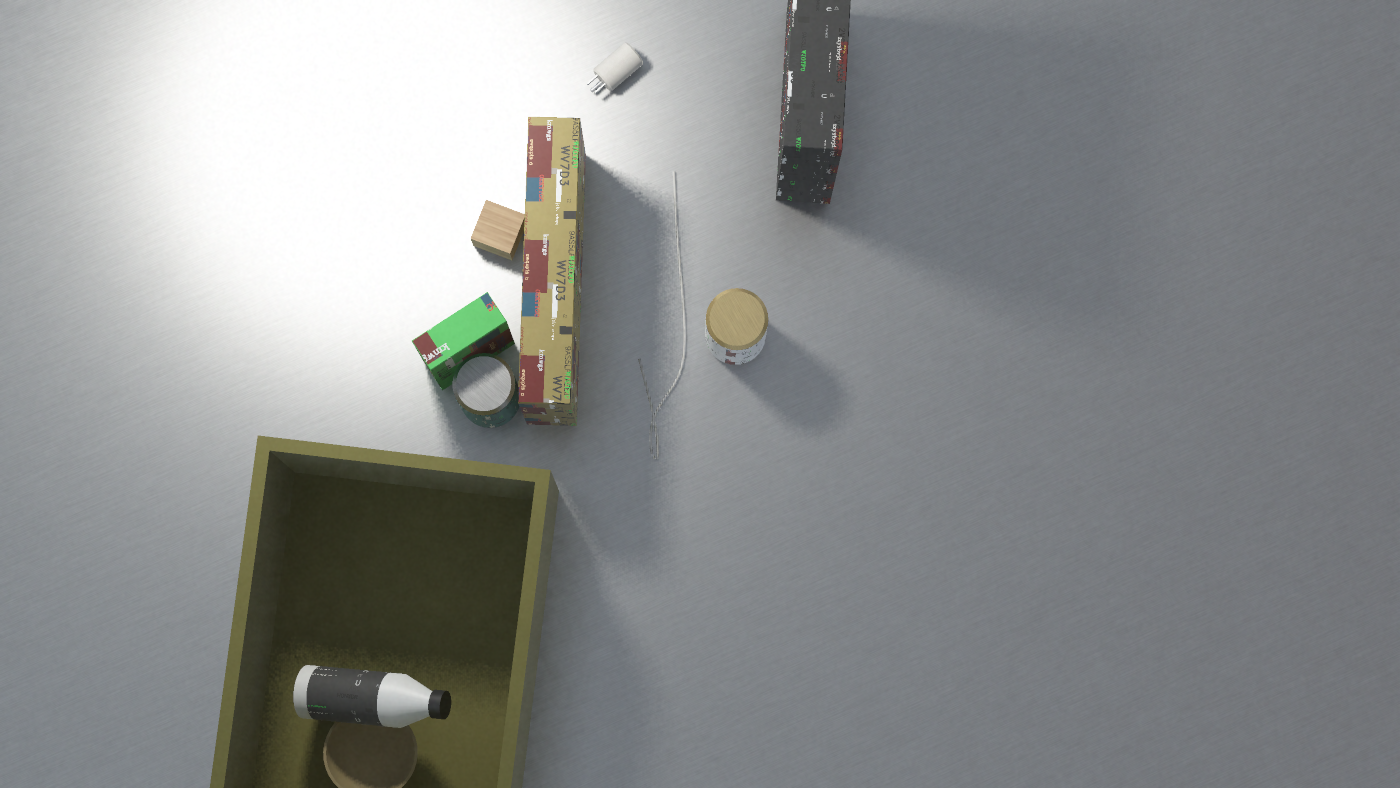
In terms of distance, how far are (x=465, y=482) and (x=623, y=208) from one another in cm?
37.3

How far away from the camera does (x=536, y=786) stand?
11.475ft

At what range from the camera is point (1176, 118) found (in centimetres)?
359.2

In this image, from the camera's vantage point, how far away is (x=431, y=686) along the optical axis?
350.8 centimetres

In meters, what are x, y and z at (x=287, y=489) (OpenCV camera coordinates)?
(-0.441, 0.102, 3.493)

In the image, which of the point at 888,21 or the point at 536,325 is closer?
the point at 536,325

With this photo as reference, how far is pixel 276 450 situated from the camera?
130.75 inches

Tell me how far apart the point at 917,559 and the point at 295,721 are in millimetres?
691

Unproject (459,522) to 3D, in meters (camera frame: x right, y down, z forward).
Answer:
(-0.260, 0.139, 3.530)

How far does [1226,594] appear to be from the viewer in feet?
11.569

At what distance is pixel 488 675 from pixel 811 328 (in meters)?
0.514

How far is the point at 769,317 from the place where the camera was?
3.563 m

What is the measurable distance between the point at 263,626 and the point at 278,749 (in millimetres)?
152

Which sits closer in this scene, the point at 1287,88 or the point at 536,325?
the point at 536,325

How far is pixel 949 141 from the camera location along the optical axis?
11.772 ft

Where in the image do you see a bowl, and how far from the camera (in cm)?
(369, 755), 347.2 cm

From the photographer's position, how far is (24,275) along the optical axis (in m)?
3.566

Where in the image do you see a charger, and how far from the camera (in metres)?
(616, 68), 3.564 metres
